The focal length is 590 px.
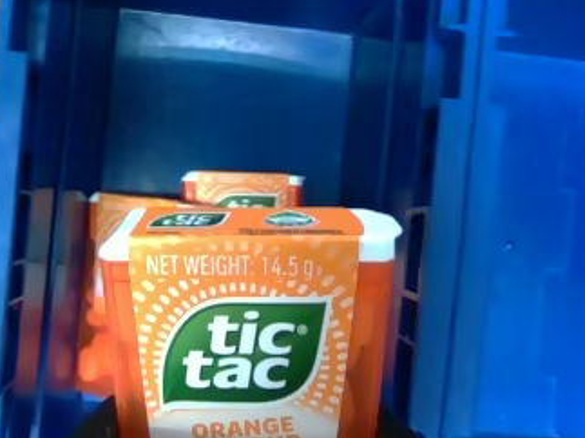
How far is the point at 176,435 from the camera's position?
0.077 meters

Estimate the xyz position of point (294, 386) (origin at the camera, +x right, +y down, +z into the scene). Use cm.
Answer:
(0.0, 2.2, 7.7)

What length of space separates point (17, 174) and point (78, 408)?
91mm

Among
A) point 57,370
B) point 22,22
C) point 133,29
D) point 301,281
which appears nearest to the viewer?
point 301,281

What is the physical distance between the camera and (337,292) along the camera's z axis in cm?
7.5

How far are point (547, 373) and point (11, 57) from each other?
197 millimetres

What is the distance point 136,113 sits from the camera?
192mm

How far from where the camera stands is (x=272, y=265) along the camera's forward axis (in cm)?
7.4

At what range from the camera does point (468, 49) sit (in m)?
0.120

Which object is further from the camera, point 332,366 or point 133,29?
point 133,29

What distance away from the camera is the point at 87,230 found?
0.545 ft

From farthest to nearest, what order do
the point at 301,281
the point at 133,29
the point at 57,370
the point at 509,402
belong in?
1. the point at 509,402
2. the point at 133,29
3. the point at 57,370
4. the point at 301,281

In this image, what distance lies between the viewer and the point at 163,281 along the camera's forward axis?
0.237ft

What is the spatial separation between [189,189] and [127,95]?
0.044 m

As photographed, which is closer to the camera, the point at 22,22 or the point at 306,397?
the point at 306,397

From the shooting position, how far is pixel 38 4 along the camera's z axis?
11.7cm

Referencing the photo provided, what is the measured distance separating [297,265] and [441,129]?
5.9 cm

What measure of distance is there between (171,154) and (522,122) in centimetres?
12.2

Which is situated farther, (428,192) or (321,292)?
(428,192)

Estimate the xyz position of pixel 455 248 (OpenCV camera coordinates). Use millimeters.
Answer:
(32, 6, 119)

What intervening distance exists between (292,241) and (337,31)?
0.144 m

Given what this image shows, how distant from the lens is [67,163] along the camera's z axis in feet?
0.478

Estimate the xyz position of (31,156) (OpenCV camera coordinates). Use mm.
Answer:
(-55, -13, 120)
